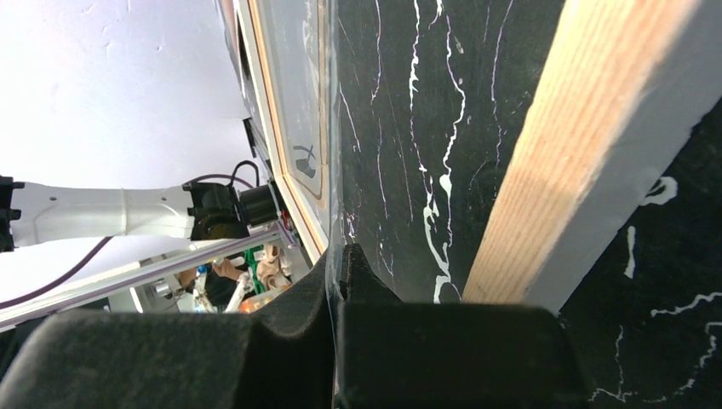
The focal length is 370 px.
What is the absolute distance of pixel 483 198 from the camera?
112mm

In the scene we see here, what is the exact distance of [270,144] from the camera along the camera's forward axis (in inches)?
15.91

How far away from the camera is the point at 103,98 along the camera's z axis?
2.277 ft

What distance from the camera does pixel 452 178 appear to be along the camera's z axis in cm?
12.4

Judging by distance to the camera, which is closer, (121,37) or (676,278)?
(676,278)

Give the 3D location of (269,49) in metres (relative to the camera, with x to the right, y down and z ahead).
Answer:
(-0.081, -0.139, 0.322)

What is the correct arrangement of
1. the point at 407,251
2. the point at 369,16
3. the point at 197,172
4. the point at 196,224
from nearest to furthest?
1. the point at 369,16
2. the point at 407,251
3. the point at 196,224
4. the point at 197,172

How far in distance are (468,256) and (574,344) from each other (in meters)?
0.043

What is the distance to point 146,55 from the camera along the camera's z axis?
26.99 inches

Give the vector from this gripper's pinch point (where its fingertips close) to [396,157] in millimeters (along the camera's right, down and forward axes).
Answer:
(23, -40, 11)

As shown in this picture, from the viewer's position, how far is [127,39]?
66.3cm

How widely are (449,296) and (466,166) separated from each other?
2.45 inches

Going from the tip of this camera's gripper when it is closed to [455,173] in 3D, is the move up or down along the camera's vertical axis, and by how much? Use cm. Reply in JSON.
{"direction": "up", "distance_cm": 2.9}

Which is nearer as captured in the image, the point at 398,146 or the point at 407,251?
the point at 398,146

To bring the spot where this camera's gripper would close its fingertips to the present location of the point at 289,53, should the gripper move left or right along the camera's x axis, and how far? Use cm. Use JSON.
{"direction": "left", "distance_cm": 4.5}

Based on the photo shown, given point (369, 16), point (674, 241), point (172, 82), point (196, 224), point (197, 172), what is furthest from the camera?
point (197, 172)

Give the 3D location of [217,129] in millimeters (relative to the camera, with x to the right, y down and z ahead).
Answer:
(-316, -172, 806)

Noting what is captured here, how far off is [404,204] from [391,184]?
0.54 inches

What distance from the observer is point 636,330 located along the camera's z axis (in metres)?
0.077

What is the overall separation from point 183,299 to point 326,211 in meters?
1.062

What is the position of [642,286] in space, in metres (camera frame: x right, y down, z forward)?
(0.056, 0.015, 0.072)

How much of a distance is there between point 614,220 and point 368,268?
64 millimetres

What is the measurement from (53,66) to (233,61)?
1.013 feet

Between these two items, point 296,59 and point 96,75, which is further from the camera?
point 96,75

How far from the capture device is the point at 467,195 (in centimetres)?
11.9

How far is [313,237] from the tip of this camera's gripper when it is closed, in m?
0.228

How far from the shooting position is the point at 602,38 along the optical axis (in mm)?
46
